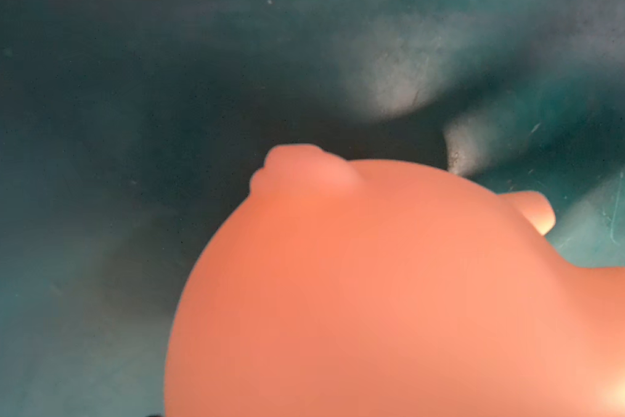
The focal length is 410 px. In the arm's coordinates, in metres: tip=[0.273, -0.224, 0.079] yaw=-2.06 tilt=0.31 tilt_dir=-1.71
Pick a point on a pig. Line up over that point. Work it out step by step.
Pig: pixel (394, 329)
Spot straight below the gripper: (373, 401)
Offset right in the picture ≈ 0.002 m
Offset up in the picture ≈ 0.026 m
Picture right, in the arm's axes = (cos(yaw), sin(yaw)) = (cos(-2.06), sin(-2.06)) = (-0.470, -0.883)
Picture up, in the arm's axes = (-sin(yaw), cos(yaw)) = (0.883, -0.470)
Move = offset right * picture right + offset up * picture up = 0.002 * (-0.470, -0.883) + 0.026 * (0.883, -0.470) = (0.022, -0.014) m
Goal = tip + move = (0.273, -0.224) + (0.022, -0.014) = (0.295, -0.238) m
Length of the move = sqrt(0.022^2 + (-0.014)^2) = 0.026 m
Lined up before the move (within 0.02 m)? 0.026 >= 0.02, so no
